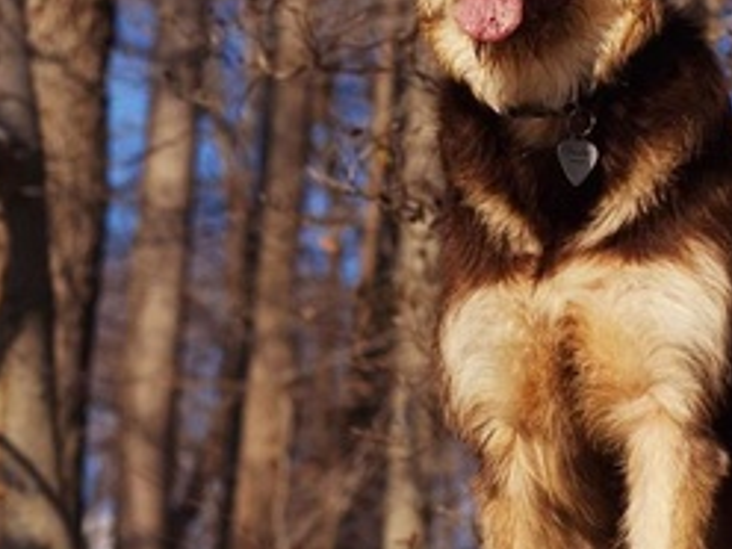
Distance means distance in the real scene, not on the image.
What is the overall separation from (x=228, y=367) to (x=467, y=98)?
74.1ft

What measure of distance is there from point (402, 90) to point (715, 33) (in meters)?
3.94

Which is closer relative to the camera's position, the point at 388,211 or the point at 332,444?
the point at 388,211

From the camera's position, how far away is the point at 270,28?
951 cm

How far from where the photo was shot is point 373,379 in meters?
13.4

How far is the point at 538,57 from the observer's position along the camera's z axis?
5953 millimetres

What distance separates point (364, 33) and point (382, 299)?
1541 millimetres

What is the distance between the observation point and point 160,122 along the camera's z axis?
73.2ft

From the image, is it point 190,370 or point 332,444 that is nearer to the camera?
point 332,444

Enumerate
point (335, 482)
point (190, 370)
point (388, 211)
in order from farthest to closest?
1. point (190, 370)
2. point (335, 482)
3. point (388, 211)

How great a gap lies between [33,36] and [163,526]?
9.87 m

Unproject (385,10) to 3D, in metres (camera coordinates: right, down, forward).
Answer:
(0.08, -1.08, 10.44)

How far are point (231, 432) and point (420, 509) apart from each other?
1311 centimetres

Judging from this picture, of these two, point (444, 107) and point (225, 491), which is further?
point (225, 491)

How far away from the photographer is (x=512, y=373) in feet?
18.6

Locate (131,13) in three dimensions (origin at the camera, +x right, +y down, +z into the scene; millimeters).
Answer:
(-2477, -2757, 26827)

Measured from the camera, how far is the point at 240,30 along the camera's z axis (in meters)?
9.31

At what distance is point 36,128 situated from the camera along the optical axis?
11.1 m

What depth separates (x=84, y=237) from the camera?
12.2m

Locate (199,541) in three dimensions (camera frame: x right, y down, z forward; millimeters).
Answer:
(-1867, 2990, 28434)

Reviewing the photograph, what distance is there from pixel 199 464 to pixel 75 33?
15942 millimetres

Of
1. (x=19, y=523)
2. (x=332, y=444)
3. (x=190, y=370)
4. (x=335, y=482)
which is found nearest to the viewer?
(x=19, y=523)

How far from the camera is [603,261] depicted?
561 cm
